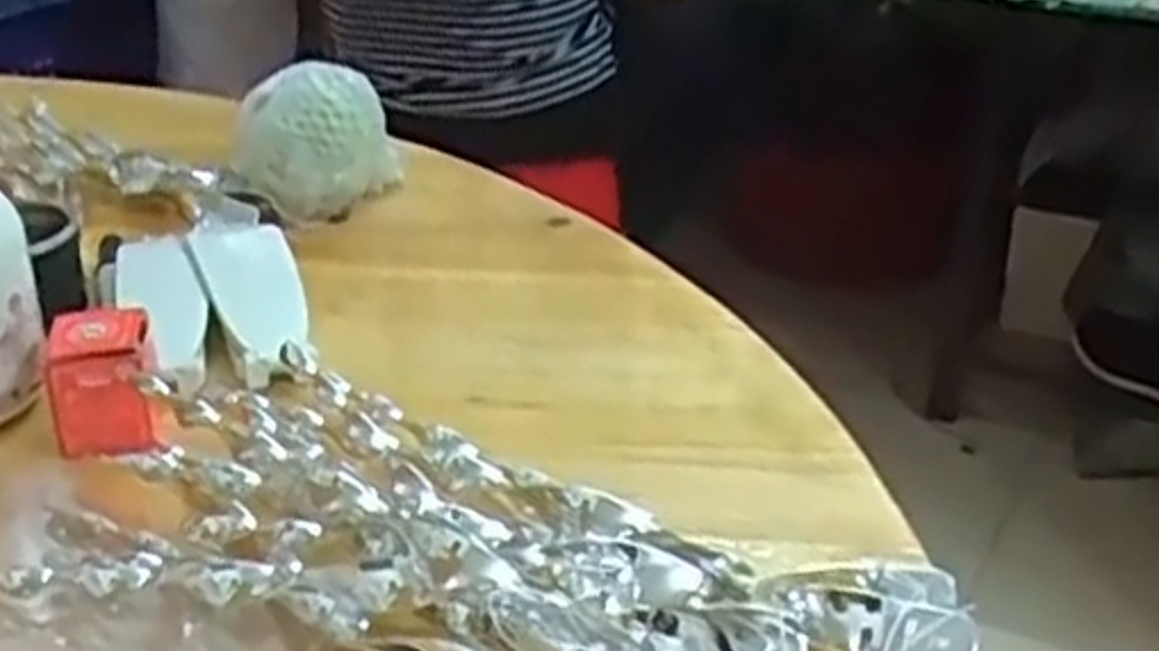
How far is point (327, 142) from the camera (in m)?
0.82
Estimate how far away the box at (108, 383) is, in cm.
64.9
